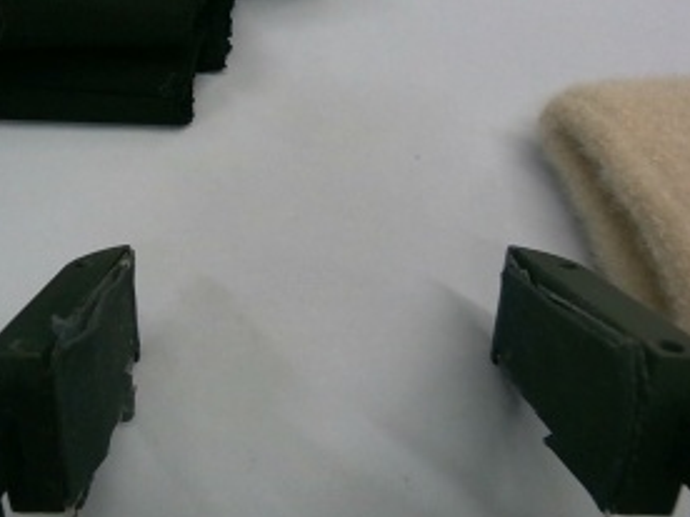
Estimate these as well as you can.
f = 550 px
Tell me: the spot at (546, 338) or the spot at (346, 166), which is nearer the camera?
Answer:
the spot at (546, 338)
Which sits closer to the camera, the spot at (603, 328) or the spot at (228, 73), in this frame?
Answer:
the spot at (603, 328)
Work out how far the spot at (481, 365) is from the camera's viewpoint.
Answer:
~111 mm
Give me the range from the camera to the spot at (403, 128).
Answer:
~137 mm
